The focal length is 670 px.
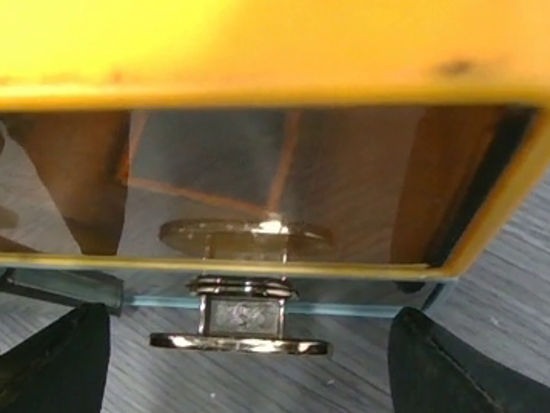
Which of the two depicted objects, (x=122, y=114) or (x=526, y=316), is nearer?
(x=122, y=114)

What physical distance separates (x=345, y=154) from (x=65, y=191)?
38 millimetres

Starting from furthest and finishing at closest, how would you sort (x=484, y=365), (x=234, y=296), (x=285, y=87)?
(x=234, y=296), (x=484, y=365), (x=285, y=87)

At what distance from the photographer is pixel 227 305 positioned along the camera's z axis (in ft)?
0.43

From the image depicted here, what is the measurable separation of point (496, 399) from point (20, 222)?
73mm

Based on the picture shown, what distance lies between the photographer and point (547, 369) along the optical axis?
169mm

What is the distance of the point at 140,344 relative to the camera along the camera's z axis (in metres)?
0.19

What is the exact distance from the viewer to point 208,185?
0.08 m

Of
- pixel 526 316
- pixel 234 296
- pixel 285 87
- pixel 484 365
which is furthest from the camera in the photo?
pixel 526 316

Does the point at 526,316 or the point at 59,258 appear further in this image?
the point at 526,316

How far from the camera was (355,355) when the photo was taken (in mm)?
177

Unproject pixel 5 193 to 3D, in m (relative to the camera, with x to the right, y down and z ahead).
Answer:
(-0.034, -0.002, 0.084)

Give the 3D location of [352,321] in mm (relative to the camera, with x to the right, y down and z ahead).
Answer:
(21, 31, 179)

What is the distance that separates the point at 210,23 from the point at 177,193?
0.03 m

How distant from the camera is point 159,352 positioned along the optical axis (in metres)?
0.19

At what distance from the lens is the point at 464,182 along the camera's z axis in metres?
0.07

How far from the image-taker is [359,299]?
166 mm

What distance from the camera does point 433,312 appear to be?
177 mm

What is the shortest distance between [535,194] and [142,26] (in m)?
0.15

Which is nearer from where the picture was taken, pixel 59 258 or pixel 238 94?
pixel 238 94

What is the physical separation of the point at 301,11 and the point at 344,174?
2.1 cm

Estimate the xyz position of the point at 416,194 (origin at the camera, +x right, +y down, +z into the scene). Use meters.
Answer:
(0.016, -0.001, 0.074)
